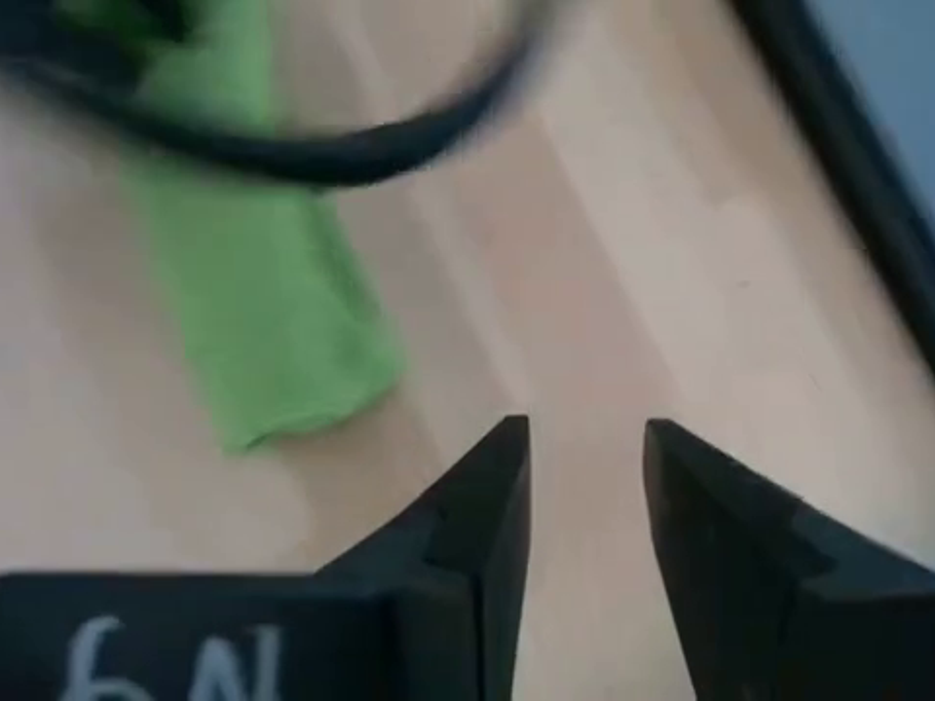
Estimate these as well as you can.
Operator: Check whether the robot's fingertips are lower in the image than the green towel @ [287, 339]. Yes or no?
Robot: Yes
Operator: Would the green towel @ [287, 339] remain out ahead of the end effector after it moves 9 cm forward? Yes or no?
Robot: Yes
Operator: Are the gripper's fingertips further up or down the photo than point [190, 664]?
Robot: Up
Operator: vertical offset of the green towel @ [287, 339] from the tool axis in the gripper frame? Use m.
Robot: down by 0.021
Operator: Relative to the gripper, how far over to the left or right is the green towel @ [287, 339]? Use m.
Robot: left by 0.097
